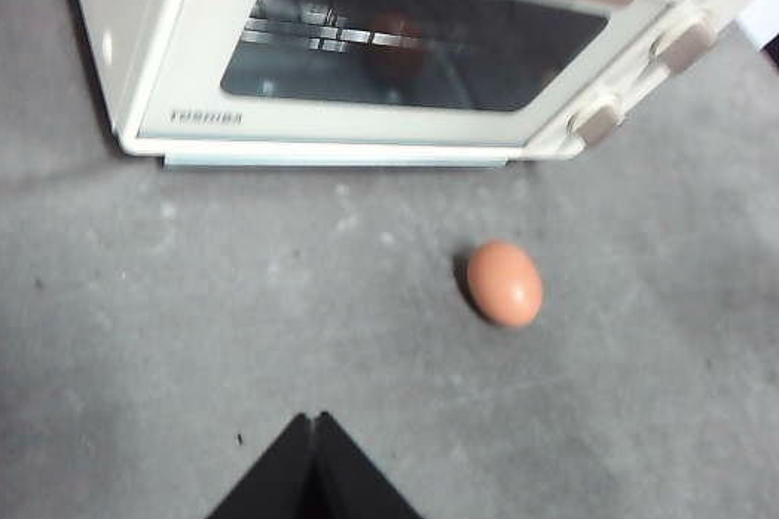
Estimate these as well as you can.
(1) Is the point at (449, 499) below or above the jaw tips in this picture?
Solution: below
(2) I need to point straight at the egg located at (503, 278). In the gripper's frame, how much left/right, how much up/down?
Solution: 119 mm right, 86 mm down
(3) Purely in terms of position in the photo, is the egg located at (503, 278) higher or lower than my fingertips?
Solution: higher
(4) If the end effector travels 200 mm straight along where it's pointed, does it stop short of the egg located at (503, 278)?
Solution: yes
